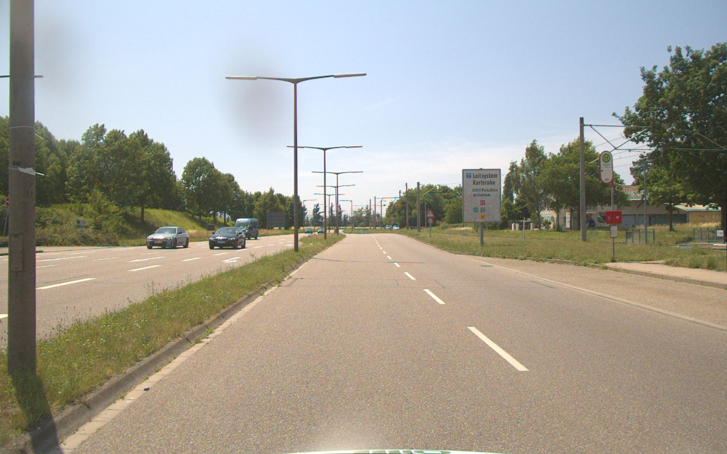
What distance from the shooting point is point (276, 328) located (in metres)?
9.40

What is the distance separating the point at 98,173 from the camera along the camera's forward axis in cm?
6499

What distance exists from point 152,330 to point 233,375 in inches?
75.3

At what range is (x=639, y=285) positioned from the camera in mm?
16011

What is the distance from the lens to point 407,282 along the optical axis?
1738 cm

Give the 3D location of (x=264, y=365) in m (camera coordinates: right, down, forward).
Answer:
(-1.16, 1.51, 6.80)

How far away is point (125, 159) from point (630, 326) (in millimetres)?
63080

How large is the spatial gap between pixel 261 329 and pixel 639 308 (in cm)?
775

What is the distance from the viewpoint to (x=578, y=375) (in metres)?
6.48

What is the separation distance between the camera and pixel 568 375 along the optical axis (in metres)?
6.48

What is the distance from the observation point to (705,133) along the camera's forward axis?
4434 centimetres

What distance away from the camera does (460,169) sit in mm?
38541

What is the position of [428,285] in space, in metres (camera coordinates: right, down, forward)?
(1.62, 1.62, 16.74)

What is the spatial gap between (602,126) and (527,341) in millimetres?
32323

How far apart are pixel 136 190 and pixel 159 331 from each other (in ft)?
202

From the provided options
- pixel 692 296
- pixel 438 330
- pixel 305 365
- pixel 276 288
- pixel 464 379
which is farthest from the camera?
pixel 276 288

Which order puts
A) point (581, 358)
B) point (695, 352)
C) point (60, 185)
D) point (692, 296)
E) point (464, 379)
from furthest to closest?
1. point (60, 185)
2. point (692, 296)
3. point (695, 352)
4. point (581, 358)
5. point (464, 379)

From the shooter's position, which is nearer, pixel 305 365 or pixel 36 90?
pixel 36 90

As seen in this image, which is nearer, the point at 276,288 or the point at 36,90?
the point at 36,90

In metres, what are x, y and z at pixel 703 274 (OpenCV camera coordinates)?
(9.36, 1.36, 17.12)

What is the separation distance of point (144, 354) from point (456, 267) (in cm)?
1909

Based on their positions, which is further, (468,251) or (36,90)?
(468,251)

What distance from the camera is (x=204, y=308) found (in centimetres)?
1009
